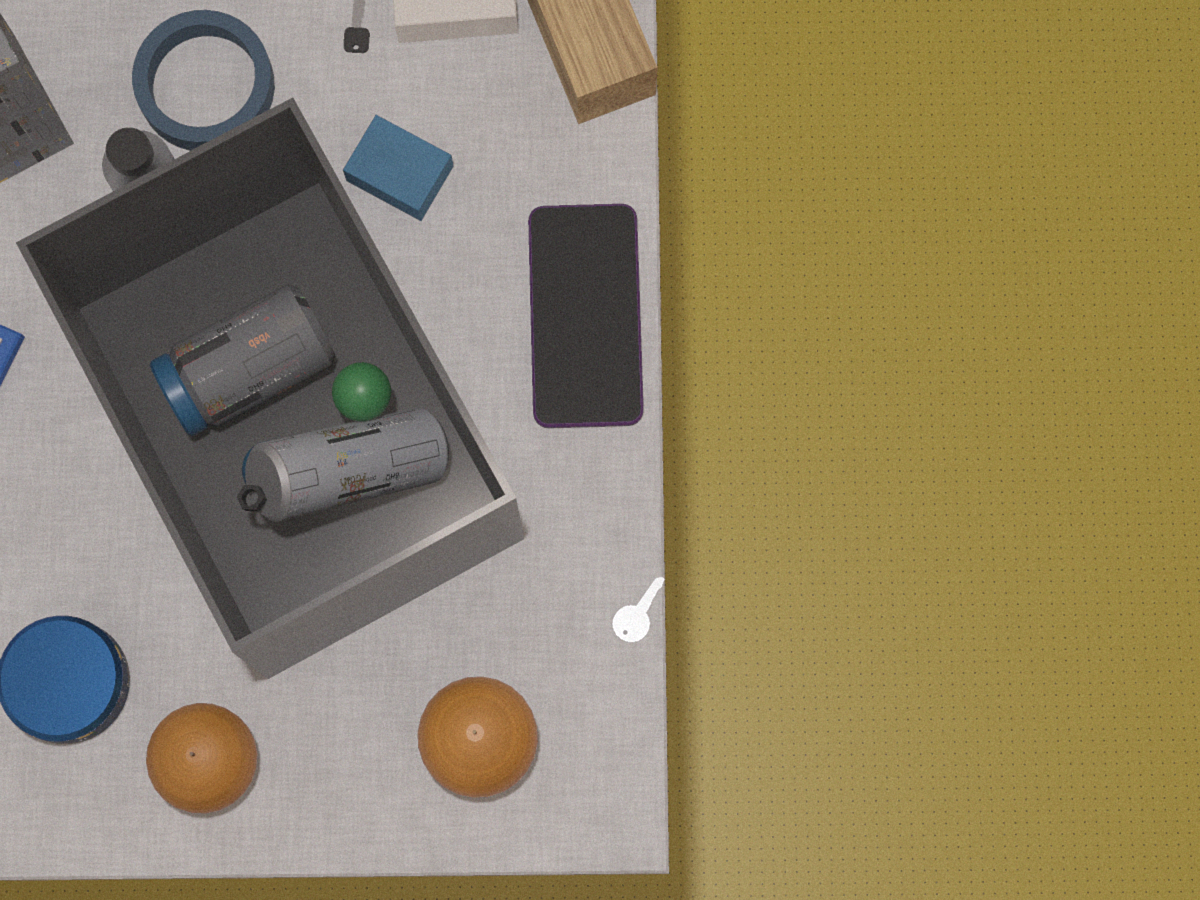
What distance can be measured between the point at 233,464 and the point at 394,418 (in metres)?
0.130

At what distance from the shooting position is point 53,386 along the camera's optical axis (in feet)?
5.716

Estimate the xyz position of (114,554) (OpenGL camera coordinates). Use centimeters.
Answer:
(-33.6, -7.2, -172.0)

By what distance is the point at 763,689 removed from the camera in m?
2.519

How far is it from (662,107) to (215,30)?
0.925 meters

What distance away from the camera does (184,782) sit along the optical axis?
162.7 cm

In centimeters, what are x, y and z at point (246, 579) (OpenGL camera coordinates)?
(-24.4, -8.9, -171.4)

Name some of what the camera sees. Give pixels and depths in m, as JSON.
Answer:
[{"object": "can", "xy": [347, 463], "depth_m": 1.639}, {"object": "key", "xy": [636, 616], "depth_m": 1.708}]

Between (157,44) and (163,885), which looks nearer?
(157,44)

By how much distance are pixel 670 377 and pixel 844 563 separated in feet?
0.864

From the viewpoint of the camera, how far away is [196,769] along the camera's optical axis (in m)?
1.626

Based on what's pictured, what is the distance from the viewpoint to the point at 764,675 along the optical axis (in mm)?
2521

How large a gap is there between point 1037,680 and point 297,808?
41.59 inches

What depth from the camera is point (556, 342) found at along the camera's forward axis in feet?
5.707

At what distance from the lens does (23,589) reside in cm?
171.5

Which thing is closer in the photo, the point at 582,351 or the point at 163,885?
the point at 582,351

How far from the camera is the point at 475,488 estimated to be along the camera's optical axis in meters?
1.725
